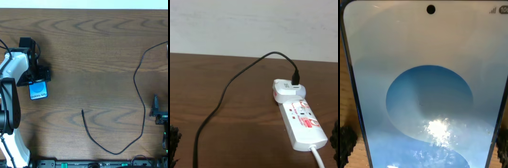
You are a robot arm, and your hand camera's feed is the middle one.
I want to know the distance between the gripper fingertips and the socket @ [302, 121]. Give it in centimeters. 23.1 cm
